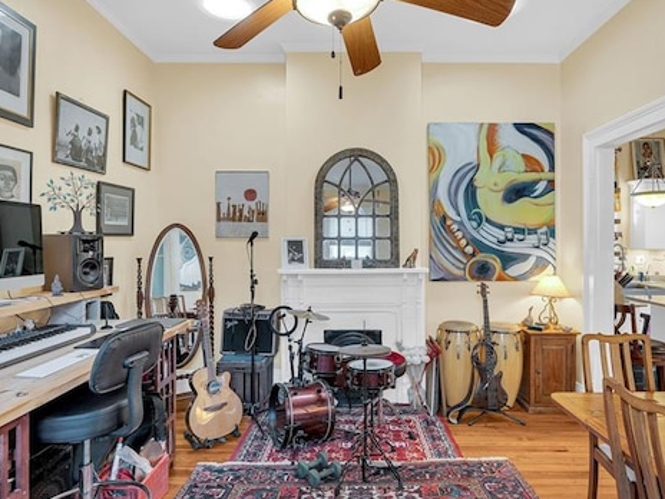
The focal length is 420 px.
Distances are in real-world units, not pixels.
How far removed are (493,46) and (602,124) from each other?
3.83 ft

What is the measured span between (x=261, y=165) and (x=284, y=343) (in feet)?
5.35

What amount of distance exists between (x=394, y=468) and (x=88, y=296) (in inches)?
78.7

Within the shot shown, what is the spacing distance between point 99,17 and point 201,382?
2699mm

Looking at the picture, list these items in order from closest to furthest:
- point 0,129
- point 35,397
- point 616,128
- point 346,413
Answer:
1. point 35,397
2. point 0,129
3. point 616,128
4. point 346,413

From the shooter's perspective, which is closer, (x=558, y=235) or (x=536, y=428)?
(x=536, y=428)

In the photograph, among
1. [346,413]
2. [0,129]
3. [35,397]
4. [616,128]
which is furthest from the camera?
[346,413]

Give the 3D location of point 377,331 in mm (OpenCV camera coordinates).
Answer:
(402, 721, 3652)

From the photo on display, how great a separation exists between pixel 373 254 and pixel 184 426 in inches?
79.7

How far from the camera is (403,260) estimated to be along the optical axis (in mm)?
3706

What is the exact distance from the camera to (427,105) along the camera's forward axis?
3829 millimetres

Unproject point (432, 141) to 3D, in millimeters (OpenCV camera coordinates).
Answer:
(920, -990, 3797)

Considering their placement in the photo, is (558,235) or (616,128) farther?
(558,235)

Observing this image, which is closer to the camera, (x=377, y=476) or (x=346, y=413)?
(x=377, y=476)

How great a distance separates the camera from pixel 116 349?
5.23 feet

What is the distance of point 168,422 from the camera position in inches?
105

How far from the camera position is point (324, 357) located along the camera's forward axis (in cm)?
287

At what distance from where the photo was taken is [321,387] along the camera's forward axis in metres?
2.79

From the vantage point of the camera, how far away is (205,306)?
10.5ft

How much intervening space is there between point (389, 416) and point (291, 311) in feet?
3.93

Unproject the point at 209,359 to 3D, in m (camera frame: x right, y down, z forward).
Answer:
(-0.85, 0.77, 3.01)

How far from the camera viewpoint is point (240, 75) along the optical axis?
154 inches

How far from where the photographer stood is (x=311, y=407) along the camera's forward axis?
2737 millimetres
